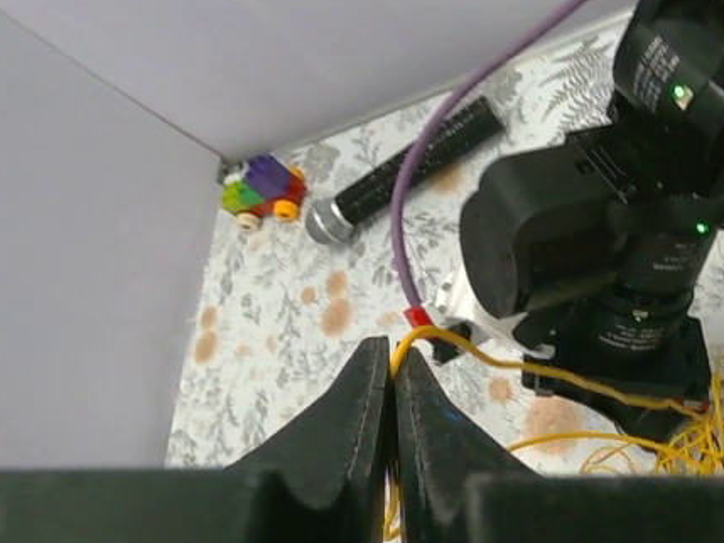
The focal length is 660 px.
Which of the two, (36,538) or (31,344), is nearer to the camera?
(36,538)

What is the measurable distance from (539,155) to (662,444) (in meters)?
0.241

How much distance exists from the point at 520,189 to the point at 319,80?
579mm

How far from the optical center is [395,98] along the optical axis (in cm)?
80.4

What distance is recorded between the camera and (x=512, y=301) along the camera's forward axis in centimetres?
27.3

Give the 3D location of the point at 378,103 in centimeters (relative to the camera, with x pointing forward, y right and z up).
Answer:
(81.5, 2.2, 20.6)

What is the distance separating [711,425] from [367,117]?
0.531m

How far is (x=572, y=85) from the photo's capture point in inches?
24.17

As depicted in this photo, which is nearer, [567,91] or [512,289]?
[512,289]

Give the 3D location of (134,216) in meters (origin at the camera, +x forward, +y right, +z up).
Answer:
(0.820, -0.276, 0.067)

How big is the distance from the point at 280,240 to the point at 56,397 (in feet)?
0.959

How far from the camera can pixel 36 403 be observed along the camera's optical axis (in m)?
0.685

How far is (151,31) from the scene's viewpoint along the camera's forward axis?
2.441ft

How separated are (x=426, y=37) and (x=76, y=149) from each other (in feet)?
1.369

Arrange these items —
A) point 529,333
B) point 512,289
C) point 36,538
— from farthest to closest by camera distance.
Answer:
point 529,333 → point 512,289 → point 36,538

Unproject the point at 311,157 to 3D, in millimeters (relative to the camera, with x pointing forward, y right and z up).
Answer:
(819, -61, 140)

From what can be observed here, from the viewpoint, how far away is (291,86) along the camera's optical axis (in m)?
0.805

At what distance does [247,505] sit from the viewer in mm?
33

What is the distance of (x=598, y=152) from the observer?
0.274m

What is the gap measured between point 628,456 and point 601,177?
10.57 inches

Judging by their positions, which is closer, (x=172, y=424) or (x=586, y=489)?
(x=586, y=489)

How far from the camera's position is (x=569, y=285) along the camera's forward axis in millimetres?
276

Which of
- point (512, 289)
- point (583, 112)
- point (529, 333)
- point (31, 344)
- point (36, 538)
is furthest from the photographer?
point (31, 344)
